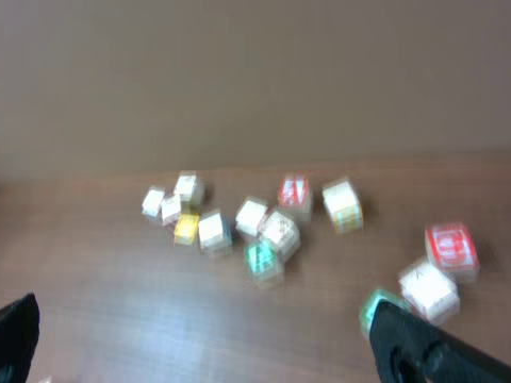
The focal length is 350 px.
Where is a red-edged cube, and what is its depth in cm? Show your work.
Position in the image: (450, 250)
Edges: (447, 224), (455, 279)
Apparent size = √((455 − 447)² + (279 − 224)²) = 56 px
Actual size ≈ 4.9 cm
Depth = focal length × actual size ÷ apparent size = 350 × 4.9 ÷ 56 = 30.6 cm
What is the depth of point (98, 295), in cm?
47.3
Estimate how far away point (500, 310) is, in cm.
27.3
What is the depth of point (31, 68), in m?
0.450
